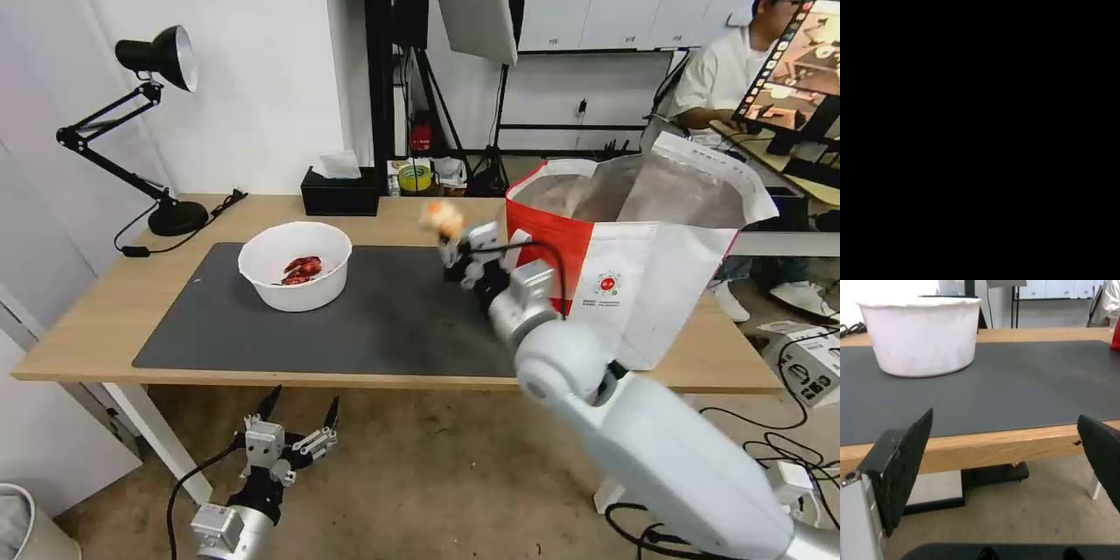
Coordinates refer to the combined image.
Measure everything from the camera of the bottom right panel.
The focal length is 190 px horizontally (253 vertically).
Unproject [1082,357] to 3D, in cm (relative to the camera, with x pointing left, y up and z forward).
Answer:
(-24.7, 11.3, 44.2)

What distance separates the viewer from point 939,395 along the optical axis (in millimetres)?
294

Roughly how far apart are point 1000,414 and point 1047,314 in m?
3.033

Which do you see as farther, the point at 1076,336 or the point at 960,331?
the point at 1076,336

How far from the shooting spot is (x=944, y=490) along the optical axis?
1100 millimetres

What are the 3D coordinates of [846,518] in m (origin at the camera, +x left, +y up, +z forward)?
(0.046, -0.026, 0.067)

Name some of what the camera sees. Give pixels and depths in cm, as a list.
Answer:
- white bowl (920, 334): 30.6 cm

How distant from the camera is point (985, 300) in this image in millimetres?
2656

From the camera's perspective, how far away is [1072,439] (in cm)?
22.9

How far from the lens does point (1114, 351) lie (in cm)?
48.6

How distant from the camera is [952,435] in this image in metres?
0.222

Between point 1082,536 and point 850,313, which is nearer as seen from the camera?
point 850,313

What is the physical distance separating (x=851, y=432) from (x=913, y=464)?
0.159 meters

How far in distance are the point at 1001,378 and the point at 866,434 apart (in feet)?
0.731

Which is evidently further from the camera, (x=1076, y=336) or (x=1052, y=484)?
(x=1052, y=484)

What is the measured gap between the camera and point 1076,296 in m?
2.650

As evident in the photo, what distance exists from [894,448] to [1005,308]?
9.627ft

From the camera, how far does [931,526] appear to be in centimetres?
105.1
